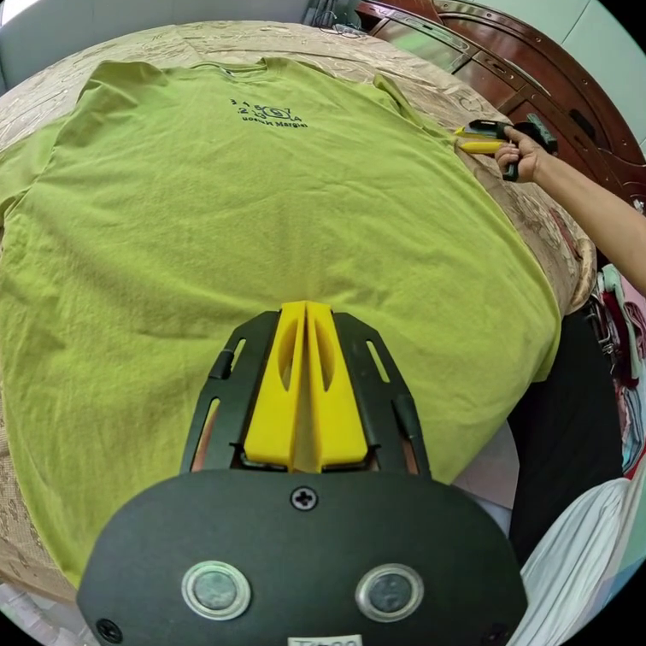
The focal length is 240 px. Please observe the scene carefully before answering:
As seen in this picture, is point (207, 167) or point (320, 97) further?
point (320, 97)

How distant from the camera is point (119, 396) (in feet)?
0.473

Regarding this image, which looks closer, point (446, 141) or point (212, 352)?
point (212, 352)

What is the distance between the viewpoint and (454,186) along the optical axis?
1.239 ft

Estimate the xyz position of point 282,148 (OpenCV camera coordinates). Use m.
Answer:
(-0.054, -0.245, 0.279)

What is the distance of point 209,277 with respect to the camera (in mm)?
197

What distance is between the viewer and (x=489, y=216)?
374mm

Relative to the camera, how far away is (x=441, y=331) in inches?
9.74

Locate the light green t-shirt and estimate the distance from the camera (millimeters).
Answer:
[249, 218], 227 millimeters

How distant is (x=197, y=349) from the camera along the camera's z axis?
0.579ft

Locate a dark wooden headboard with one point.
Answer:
(523, 64)

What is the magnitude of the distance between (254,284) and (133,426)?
160 mm

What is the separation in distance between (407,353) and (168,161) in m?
0.364

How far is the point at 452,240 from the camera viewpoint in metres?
0.312

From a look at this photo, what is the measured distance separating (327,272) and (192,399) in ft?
0.547

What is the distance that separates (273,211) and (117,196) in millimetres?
192

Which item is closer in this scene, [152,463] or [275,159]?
[152,463]

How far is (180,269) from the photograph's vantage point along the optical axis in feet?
0.627

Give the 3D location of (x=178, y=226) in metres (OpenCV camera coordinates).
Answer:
(-0.146, -0.096, 0.202)
